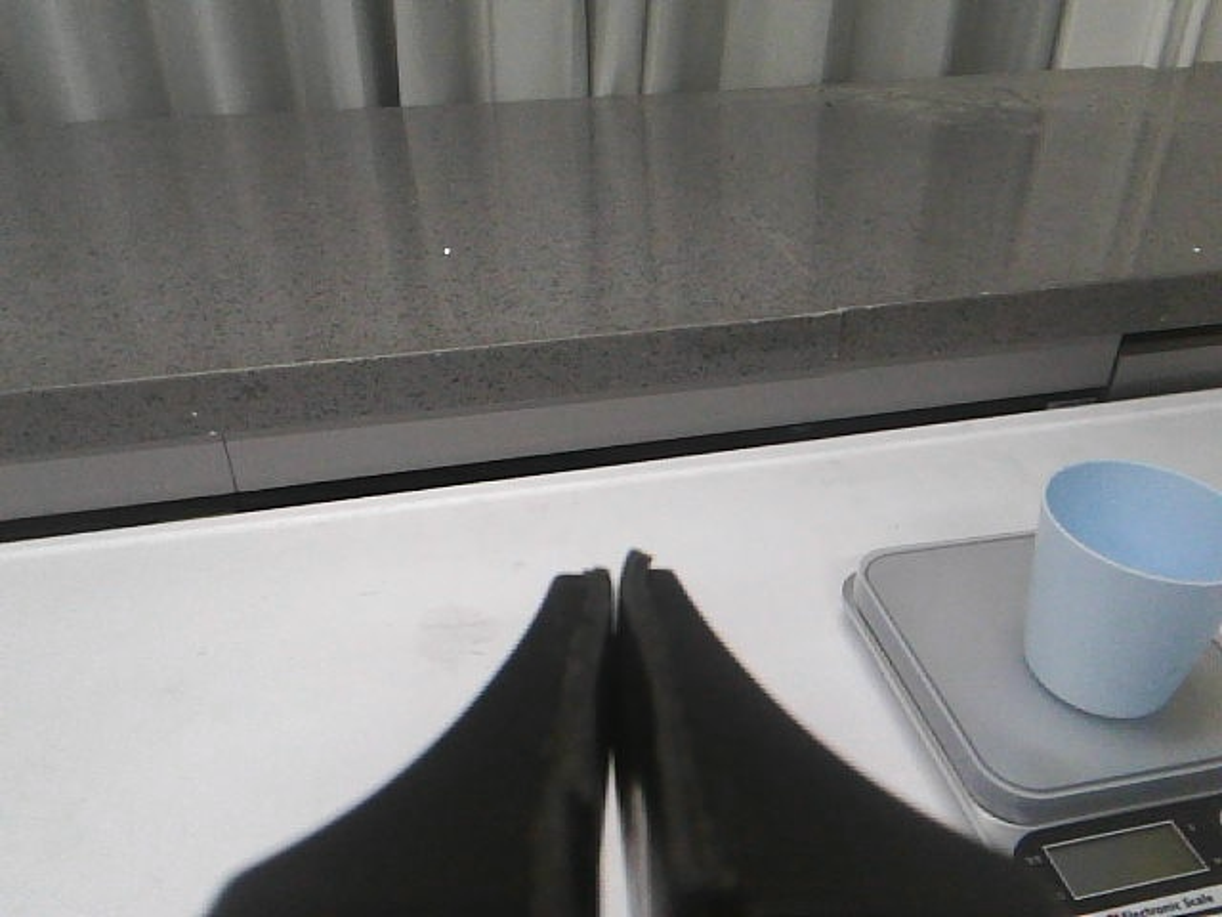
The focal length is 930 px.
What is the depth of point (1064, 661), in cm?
37.3
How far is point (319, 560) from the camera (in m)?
0.52
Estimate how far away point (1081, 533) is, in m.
0.39
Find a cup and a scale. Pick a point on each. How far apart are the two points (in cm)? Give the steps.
Cup: pixel (1110, 564), depth: about 33.5 cm
Scale: pixel (1100, 803), depth: about 35.5 cm
Difference in the image plane: about 9.3 cm
Depth difference = 35.5 - 33.5 = 2.0 cm
Straight-line distance = sqrt(difference in the image plane^2 + depth difference^2) = sqrt(9.3^2 + 2.0^2) = 9.5 cm
